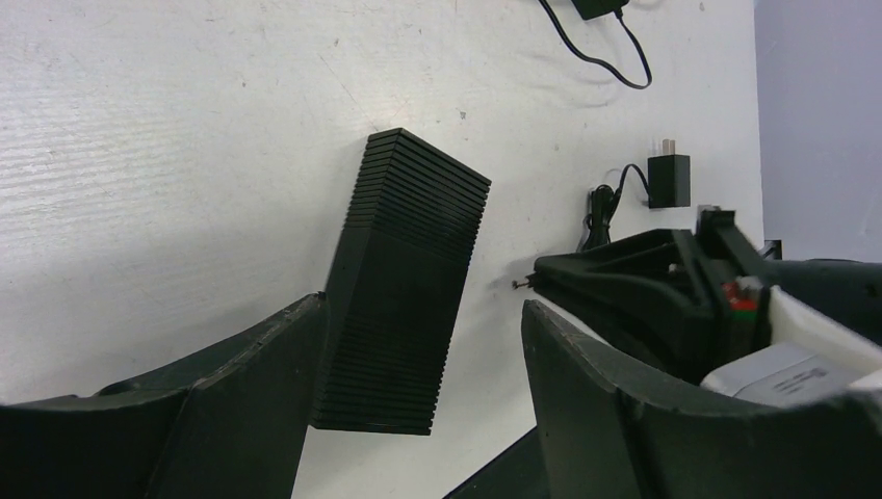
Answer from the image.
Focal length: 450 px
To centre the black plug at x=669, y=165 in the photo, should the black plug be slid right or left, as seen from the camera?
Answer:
left
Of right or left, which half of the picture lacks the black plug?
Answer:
left
